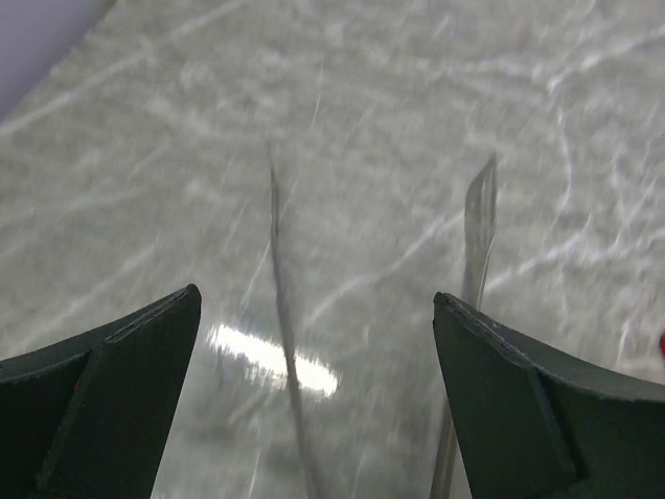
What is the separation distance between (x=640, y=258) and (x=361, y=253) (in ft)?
0.568

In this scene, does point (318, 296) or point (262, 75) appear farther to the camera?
point (262, 75)

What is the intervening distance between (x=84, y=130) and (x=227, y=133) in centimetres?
8.9

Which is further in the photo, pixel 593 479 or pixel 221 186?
pixel 221 186

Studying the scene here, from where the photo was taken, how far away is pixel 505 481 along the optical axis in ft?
0.286

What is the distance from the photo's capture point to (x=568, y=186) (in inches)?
10.48

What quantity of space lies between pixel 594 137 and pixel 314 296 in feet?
0.748

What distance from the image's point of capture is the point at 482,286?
234 mm

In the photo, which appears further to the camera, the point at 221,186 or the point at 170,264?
the point at 221,186

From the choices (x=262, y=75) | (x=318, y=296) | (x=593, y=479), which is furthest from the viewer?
(x=262, y=75)

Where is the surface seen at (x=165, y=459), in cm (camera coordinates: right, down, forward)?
(-7.7, 9.7, 18.7)

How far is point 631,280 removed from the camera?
0.243 m

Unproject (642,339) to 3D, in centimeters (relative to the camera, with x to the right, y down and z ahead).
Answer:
(17.5, 5.1, 22.8)

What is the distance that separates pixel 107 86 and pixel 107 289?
143mm

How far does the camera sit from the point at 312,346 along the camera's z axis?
213mm

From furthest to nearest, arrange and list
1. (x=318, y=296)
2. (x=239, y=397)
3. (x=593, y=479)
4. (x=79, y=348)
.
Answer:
1. (x=318, y=296)
2. (x=239, y=397)
3. (x=79, y=348)
4. (x=593, y=479)

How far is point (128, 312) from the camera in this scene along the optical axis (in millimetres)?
212

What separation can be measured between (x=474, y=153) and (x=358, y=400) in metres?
0.174

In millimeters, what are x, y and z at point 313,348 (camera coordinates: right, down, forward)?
(-10, 52, 212)

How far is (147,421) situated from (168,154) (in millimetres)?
185

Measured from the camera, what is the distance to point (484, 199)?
257 mm

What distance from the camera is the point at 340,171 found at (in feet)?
0.843

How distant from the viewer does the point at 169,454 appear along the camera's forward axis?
0.616 feet
